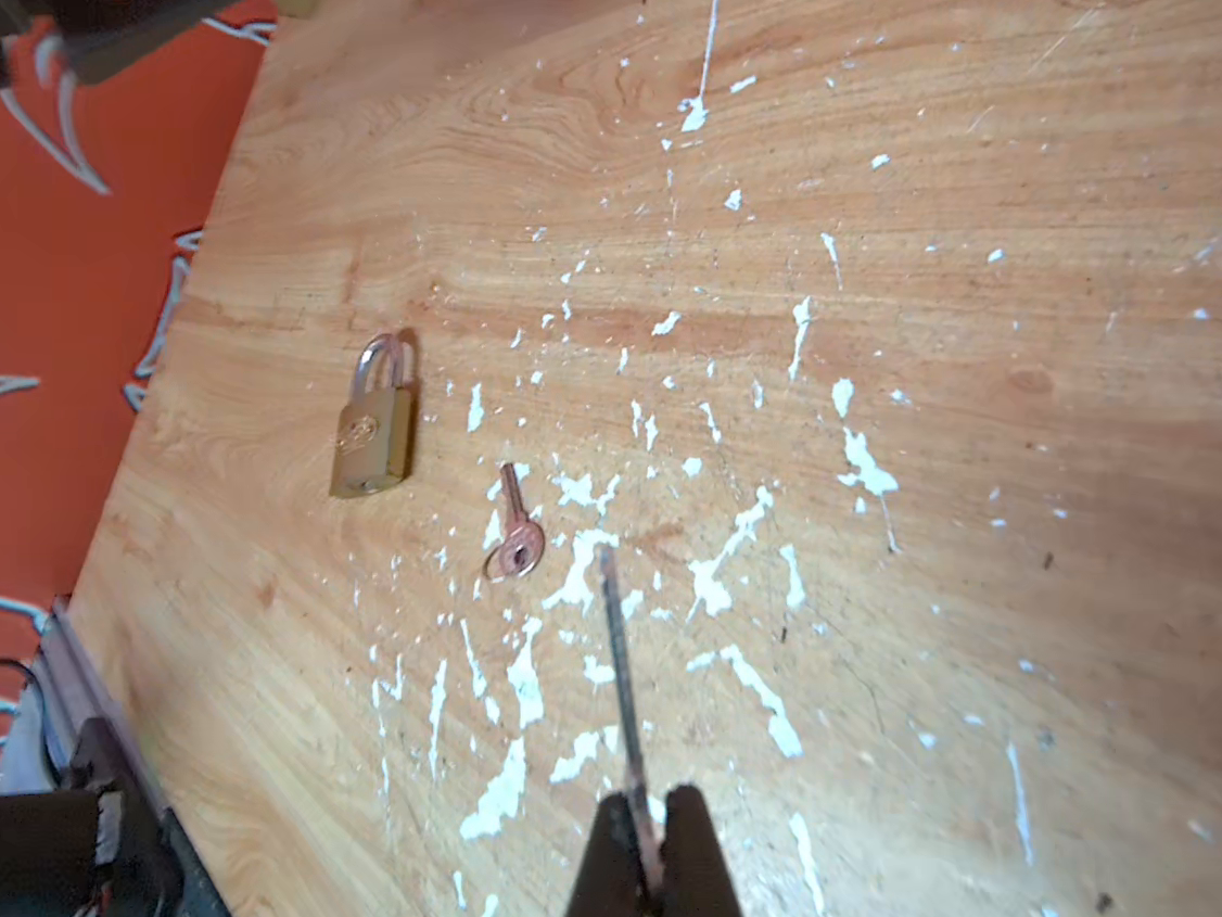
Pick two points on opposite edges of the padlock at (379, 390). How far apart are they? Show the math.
Actual size ~ 7.9 cm
Edge pixels: (367, 494), (386, 334)
Size in the image = sqrt((386 - 367)**2 + (494 - 334)**2) = 161 px
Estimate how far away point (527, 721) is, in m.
0.241
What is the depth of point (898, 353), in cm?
19.2
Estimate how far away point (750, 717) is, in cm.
19.1
